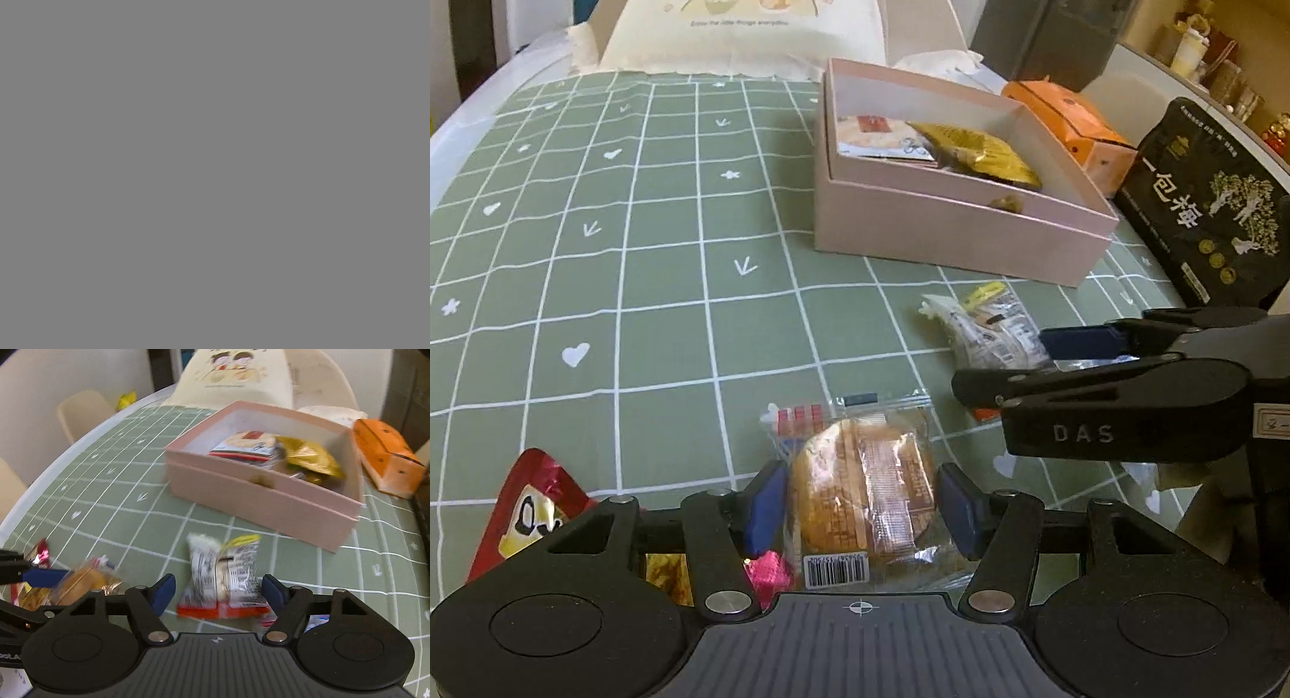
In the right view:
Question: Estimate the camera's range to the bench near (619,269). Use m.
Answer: The bench near (619,269) lies at roughly 0.224 meters from the camera.

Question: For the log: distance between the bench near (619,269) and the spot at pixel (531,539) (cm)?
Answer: A string stretched from the bench near (619,269) to the spot at pixel (531,539) would measure 15.6 centimeters.

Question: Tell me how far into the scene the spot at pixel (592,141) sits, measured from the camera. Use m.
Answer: In this image, the depth of the spot at pixel (592,141) is roughly 0.302 meters.

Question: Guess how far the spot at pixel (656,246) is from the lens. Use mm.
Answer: In this image, the depth of the spot at pixel (656,246) is roughly 240 millimeters.

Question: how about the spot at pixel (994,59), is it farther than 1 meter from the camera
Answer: yes

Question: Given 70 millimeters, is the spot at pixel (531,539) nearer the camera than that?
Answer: no

